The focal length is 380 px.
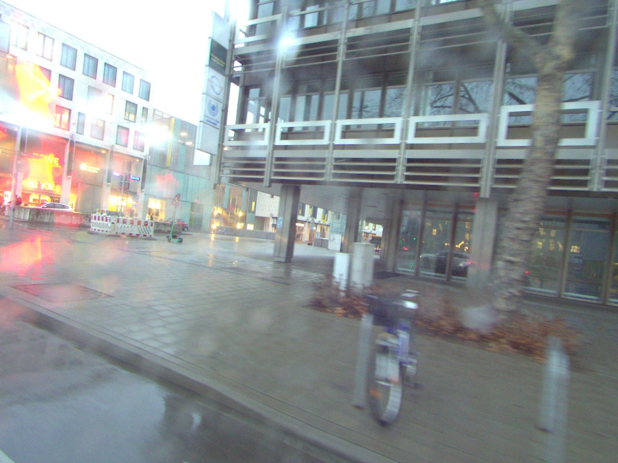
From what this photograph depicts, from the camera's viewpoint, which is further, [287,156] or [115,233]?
[115,233]

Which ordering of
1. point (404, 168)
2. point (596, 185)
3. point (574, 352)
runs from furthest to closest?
1. point (404, 168)
2. point (596, 185)
3. point (574, 352)

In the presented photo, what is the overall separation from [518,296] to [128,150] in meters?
55.1

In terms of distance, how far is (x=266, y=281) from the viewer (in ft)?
33.6

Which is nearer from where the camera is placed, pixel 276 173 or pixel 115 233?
pixel 276 173

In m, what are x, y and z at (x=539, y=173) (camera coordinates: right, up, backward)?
(4.04, 0.97, -6.83)

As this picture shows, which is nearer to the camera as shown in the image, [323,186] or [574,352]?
[574,352]

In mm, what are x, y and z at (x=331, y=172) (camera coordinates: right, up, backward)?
(775, 1956, -13189)

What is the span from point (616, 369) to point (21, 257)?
12.7 metres

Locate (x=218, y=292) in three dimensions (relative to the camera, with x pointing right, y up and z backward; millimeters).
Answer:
(-1866, -1205, -7799)

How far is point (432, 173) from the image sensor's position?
12.5 m

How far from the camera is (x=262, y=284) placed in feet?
31.4

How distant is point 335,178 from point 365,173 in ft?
3.64

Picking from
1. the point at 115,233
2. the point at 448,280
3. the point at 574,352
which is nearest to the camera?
the point at 574,352

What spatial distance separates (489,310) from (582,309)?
7096 mm

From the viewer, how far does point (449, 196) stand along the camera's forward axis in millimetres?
13609

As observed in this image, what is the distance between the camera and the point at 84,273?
806 centimetres

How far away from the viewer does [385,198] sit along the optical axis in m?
16.2

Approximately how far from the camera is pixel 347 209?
22351 millimetres

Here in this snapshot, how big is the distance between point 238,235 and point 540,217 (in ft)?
184

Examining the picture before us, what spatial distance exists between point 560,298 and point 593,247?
17.9m

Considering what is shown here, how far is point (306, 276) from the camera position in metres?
12.1

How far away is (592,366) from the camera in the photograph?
5726 millimetres
